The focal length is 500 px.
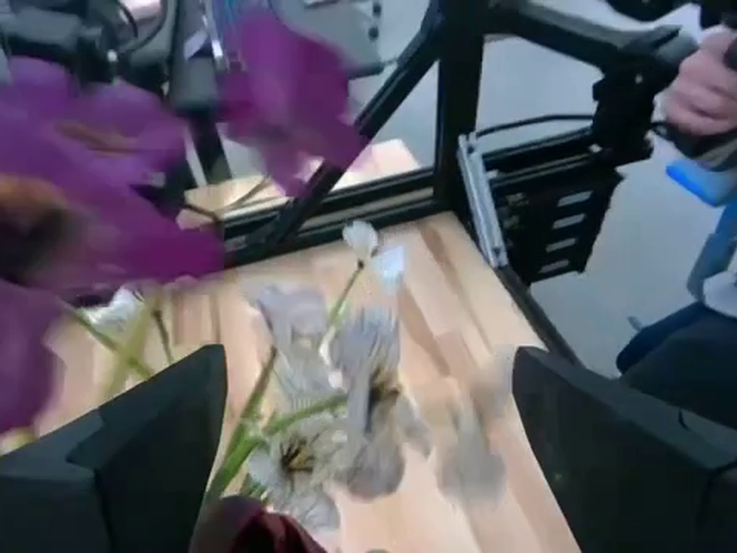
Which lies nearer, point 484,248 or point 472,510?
point 472,510

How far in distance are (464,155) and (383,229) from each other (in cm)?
13.3

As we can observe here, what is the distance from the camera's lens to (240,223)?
2.012ft

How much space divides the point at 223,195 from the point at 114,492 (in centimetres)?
65.3

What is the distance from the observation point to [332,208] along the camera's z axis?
64.1 cm

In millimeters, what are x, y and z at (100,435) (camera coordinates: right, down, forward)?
(-36, 21, 63)

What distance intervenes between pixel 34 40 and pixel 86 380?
373mm

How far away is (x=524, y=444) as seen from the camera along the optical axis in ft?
1.45

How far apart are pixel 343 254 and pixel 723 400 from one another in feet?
1.86

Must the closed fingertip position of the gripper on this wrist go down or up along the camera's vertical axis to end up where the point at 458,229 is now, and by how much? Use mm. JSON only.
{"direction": "up", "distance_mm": 78}

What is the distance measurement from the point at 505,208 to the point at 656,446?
24.76 inches

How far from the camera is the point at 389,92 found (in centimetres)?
50.5

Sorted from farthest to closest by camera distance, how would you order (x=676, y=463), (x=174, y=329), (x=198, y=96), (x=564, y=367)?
1. (x=198, y=96)
2. (x=174, y=329)
3. (x=564, y=367)
4. (x=676, y=463)

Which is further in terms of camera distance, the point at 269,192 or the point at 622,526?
the point at 269,192

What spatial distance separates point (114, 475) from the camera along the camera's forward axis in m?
0.06

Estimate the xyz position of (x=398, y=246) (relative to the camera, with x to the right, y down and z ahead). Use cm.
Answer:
(3.5, -3.6, 61.1)

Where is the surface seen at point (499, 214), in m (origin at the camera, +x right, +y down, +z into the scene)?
(0.171, -0.082, 0.673)

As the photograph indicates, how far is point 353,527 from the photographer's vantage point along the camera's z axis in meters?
0.41

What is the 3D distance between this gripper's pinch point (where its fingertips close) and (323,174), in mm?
469

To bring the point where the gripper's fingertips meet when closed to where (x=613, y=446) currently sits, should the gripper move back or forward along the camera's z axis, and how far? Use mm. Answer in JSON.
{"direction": "back", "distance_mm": 32}

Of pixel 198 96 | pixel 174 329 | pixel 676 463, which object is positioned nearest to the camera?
pixel 676 463

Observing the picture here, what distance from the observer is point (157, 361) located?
1.723 feet

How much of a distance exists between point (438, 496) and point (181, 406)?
0.39 m

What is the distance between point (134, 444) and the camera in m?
0.06

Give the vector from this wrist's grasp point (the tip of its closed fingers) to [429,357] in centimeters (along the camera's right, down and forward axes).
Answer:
(5.9, 6.1, 39.5)

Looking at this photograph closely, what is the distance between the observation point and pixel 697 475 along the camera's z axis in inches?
2.49

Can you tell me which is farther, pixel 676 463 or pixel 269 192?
pixel 269 192
